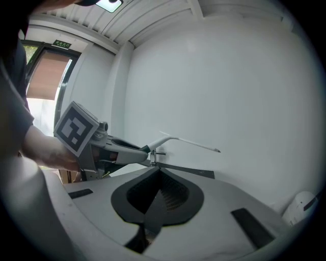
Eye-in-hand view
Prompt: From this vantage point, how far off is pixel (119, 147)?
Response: 15.1 centimeters

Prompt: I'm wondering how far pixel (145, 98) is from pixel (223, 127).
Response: 76.9 centimeters

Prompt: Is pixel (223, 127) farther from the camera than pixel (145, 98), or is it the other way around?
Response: pixel (145, 98)

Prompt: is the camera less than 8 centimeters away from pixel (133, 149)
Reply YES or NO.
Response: NO

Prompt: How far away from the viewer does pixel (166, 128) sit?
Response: 67.3 centimeters

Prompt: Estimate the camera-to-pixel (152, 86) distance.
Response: 75.3 centimeters

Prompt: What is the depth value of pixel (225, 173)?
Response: 43.5 centimeters

